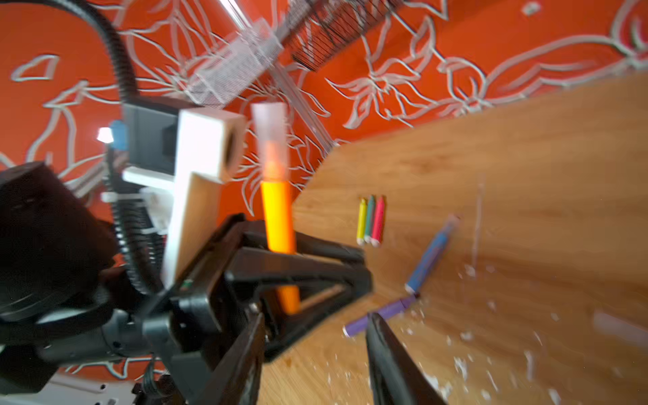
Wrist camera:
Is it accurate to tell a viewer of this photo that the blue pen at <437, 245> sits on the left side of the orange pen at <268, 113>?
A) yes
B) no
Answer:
B) no
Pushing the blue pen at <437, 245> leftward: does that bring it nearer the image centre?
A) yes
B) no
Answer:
A) yes
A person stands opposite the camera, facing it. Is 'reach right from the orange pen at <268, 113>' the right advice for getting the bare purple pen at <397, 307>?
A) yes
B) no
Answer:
B) no
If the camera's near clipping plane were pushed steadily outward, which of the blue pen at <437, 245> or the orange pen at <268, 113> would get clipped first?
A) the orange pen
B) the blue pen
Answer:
A) the orange pen
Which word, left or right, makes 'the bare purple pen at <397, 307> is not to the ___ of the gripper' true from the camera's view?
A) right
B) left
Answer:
B) left
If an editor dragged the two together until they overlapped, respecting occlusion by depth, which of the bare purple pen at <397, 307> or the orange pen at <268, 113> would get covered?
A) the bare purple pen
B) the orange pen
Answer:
A) the bare purple pen
